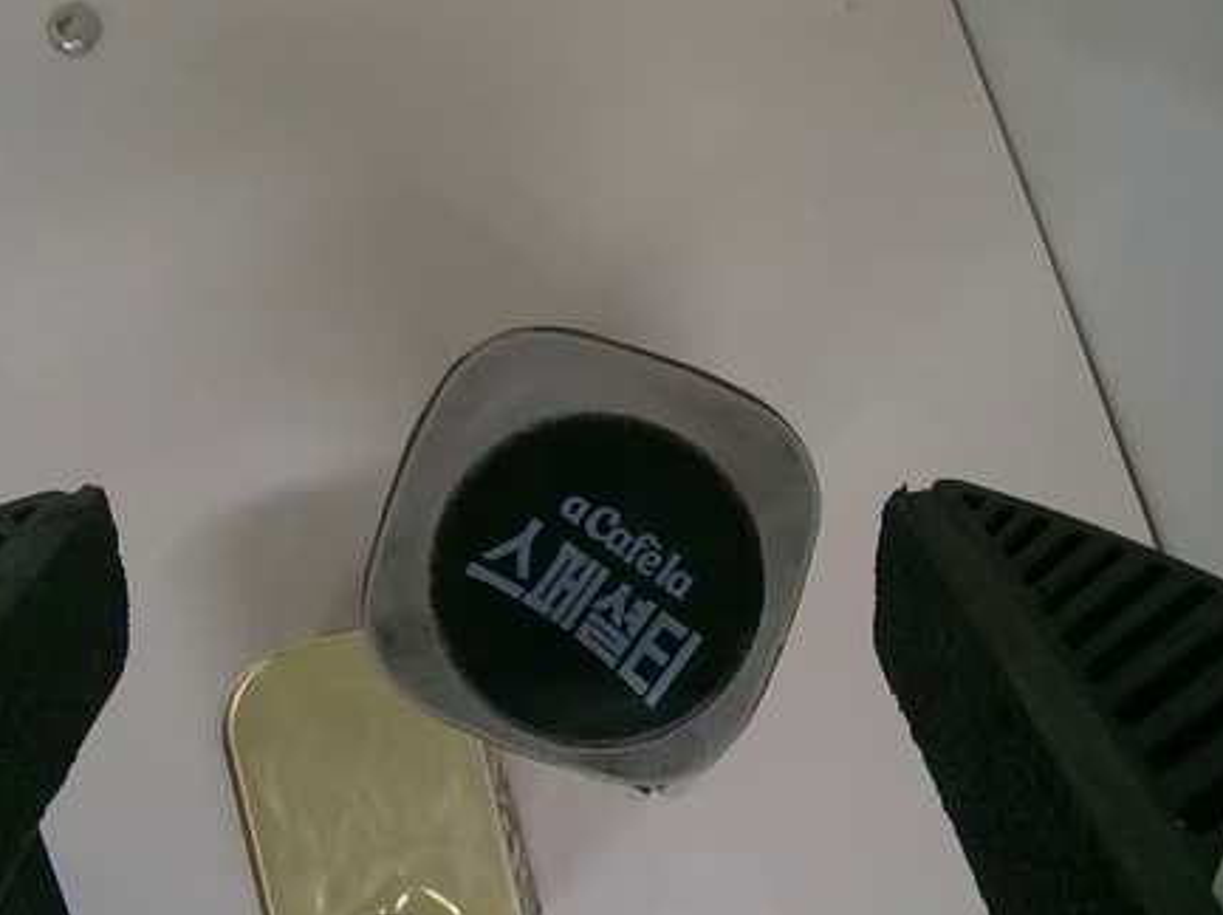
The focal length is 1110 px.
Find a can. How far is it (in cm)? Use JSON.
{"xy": [399, 910], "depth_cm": 24.1}
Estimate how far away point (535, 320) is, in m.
0.292
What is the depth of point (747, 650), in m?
0.126
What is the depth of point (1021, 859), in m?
0.081
